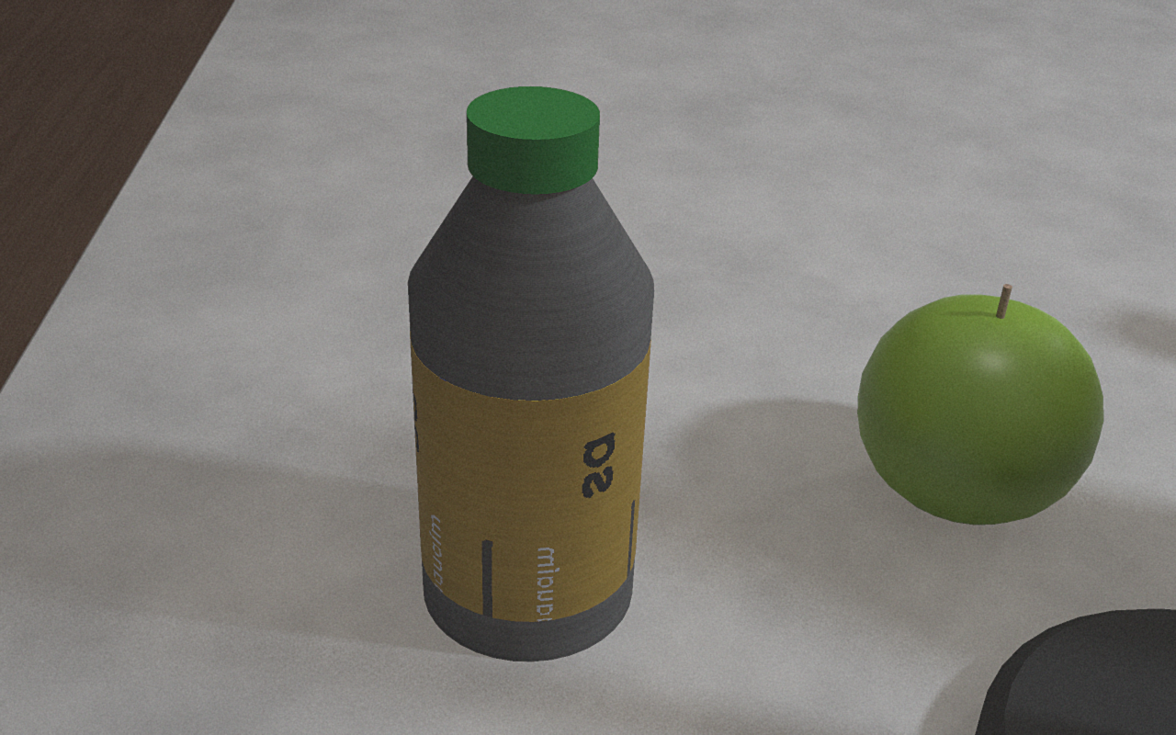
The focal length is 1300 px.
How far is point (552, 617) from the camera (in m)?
0.34
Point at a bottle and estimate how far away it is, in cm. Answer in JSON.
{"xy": [529, 388], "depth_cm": 29.7}
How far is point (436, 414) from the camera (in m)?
0.31
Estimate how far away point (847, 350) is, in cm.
47.9
